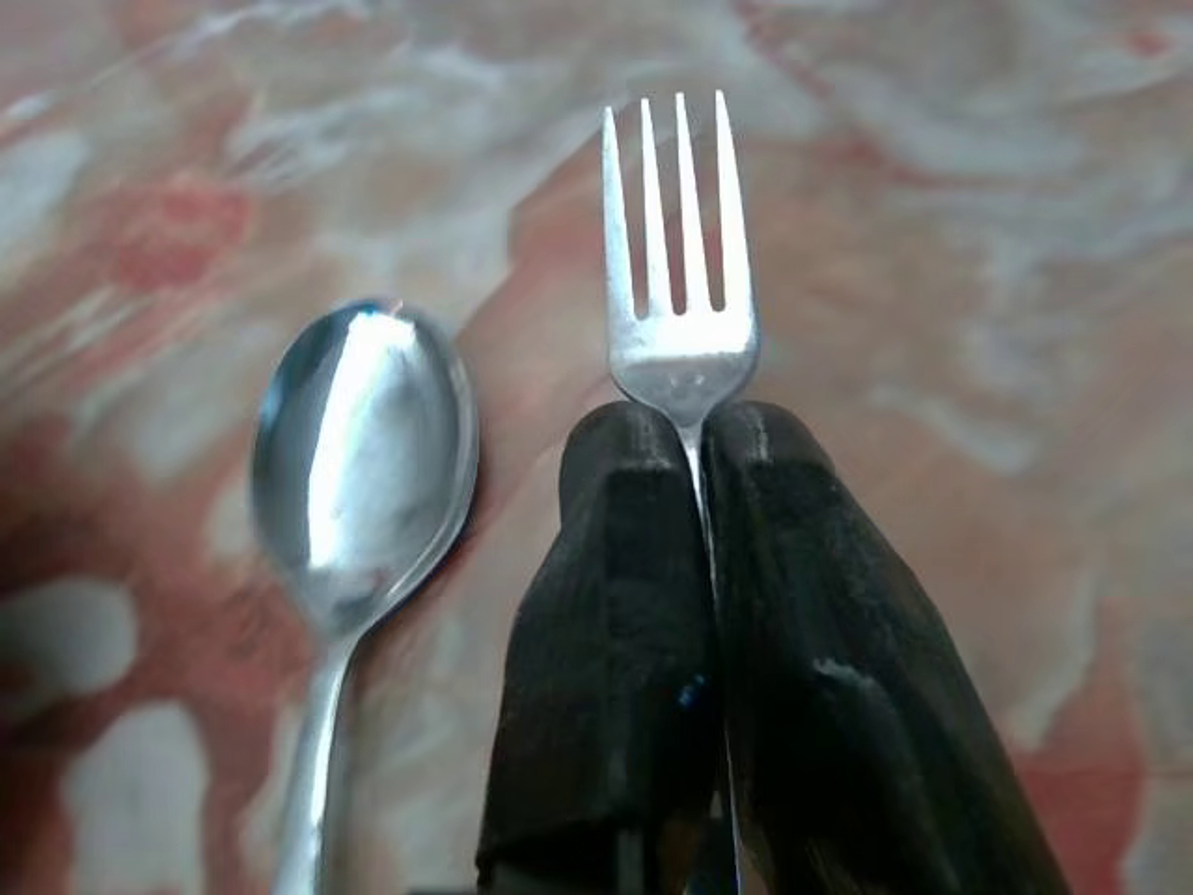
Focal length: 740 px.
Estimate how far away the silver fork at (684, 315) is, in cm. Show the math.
Physical size ≈ 2.6 cm
Endpoints: (609, 325), (753, 307)
Size in the image = sqrt((753 - 609)^2 + (325 - 307)^2) = 145 px
Depth = focal length * physical size / size in the image = 740 * 2.6 / 145 = 13.3 cm
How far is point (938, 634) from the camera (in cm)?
6.3
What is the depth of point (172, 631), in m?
0.130
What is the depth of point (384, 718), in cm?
11.9
